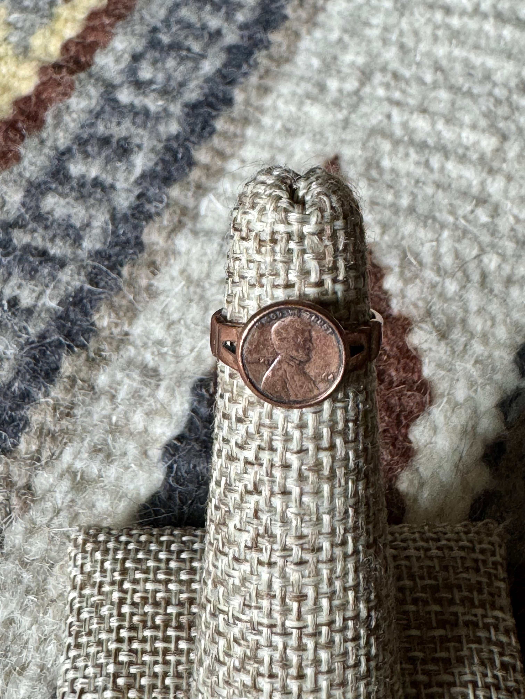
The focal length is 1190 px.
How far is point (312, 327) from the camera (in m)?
0.14
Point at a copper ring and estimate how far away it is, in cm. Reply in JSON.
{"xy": [294, 351], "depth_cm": 14.3}
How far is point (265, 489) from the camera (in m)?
0.15
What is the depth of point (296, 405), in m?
0.14
